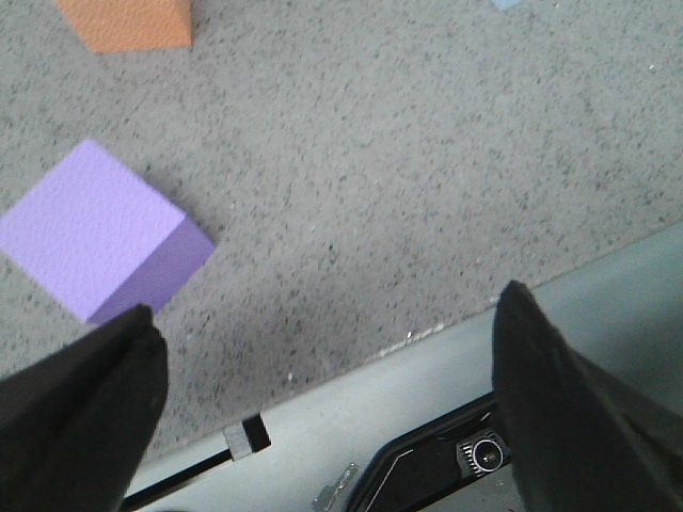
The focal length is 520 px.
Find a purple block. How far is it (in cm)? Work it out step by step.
Position in the image: (93, 234)
Edge pixels: (39, 183), (169, 299)
Size in the image = sqrt((169 - 39)**2 + (299 - 183)**2) = 174 px
Real size ~ 7.9 cm
Depth = focal length * real size / size in the image = 520 * 7.9 / 174 = 23.6 cm
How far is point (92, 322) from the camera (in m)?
0.22
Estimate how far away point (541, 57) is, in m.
0.32
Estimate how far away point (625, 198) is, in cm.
29.5
